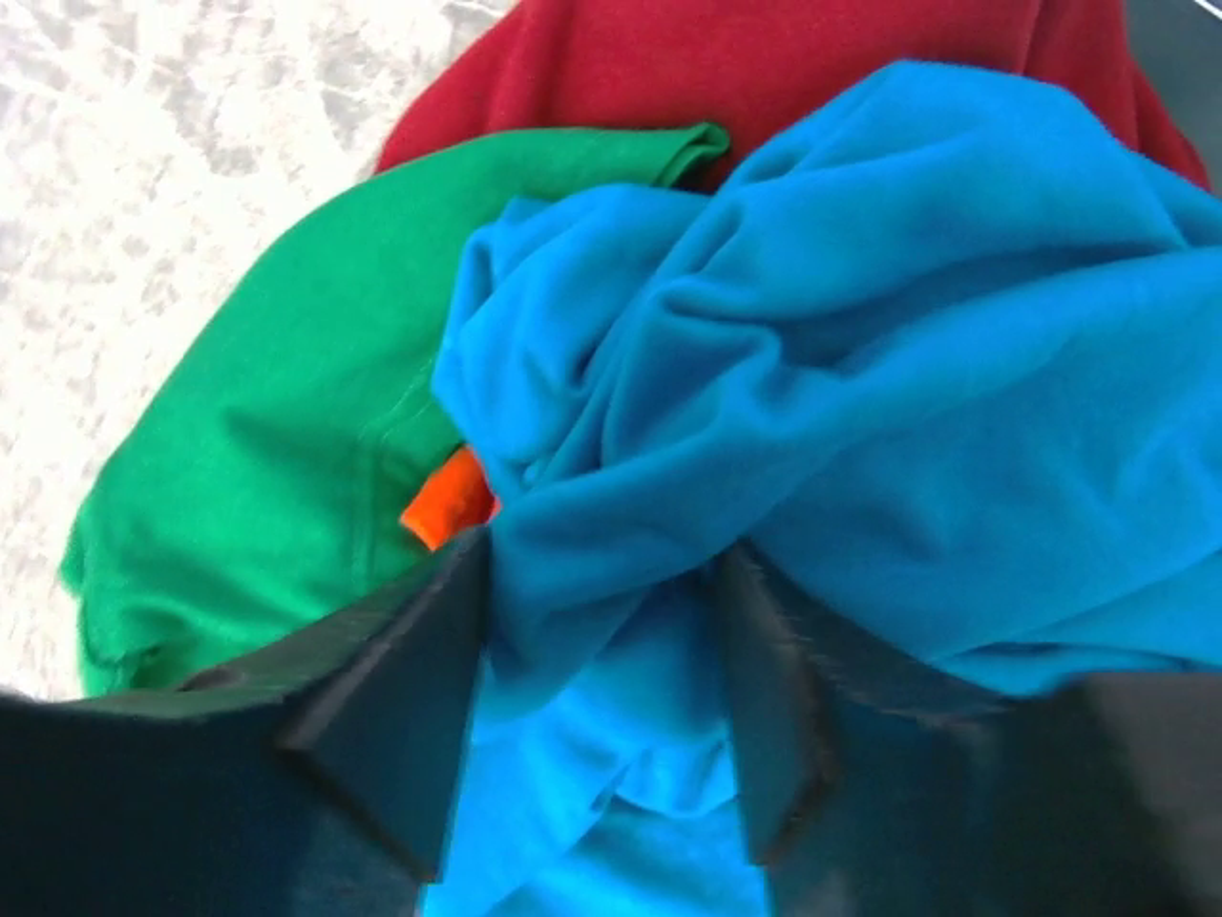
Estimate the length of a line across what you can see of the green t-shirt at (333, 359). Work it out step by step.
Physical span ~ 6.4 cm
Edge pixels: (235, 287), (454, 448)
Apparent span = sqrt((454 - 235)**2 + (448 - 287)**2) = 272 px
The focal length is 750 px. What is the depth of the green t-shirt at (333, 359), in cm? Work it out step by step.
Depth = focal length * physical span / apparent span = 750 * 6.4 / 272 = 17.6 cm
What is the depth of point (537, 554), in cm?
12.2
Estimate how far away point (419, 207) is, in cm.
16.5
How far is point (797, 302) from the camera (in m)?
0.116
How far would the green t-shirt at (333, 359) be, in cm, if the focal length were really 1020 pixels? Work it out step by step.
Depth = focal length * physical span / apparent span = 1020 * 6.4 / 272 = 24.0 cm
